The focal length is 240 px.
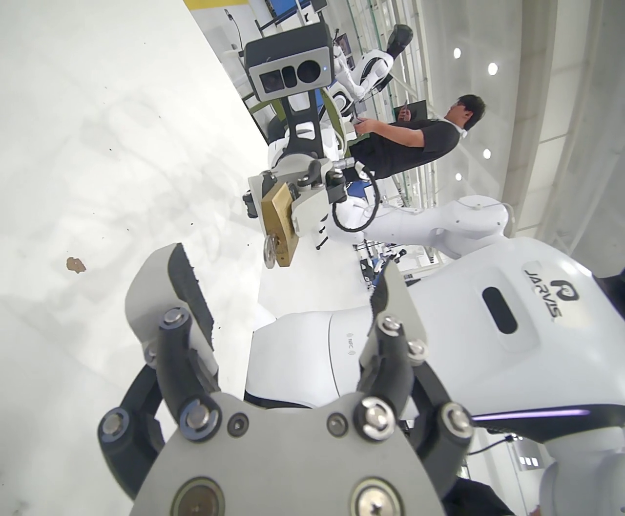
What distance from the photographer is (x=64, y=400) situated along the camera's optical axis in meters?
0.145

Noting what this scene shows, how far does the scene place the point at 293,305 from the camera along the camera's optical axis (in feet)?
7.300

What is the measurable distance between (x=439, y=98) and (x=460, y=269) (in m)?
6.339

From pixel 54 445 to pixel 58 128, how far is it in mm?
246

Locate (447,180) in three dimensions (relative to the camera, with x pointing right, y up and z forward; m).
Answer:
(3.510, 1.867, 5.286)

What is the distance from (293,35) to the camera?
0.528 ft

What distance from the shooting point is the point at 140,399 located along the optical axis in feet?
0.241

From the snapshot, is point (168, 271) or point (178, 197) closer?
point (168, 271)

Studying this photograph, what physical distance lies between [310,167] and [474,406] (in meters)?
0.375

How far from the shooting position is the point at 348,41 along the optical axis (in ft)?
14.756

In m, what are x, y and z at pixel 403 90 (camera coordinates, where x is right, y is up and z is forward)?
(2.376, 3.765, 4.972)

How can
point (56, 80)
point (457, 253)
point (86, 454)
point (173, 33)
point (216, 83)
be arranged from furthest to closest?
point (457, 253) → point (216, 83) → point (173, 33) → point (56, 80) → point (86, 454)

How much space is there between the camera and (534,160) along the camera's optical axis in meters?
3.857

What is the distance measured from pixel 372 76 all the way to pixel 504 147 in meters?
4.192

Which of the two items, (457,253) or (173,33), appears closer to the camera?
(173,33)

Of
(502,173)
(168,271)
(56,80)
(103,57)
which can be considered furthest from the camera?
(502,173)

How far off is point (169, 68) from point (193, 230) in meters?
0.266

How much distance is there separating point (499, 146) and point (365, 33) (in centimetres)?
347.6

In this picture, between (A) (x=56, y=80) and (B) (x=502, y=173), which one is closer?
(A) (x=56, y=80)

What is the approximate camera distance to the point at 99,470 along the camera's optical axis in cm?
14.8

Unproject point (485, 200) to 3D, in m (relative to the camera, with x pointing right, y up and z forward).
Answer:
(0.406, 0.130, 0.483)

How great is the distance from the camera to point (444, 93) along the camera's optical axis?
4.698 metres

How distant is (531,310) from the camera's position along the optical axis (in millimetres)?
278
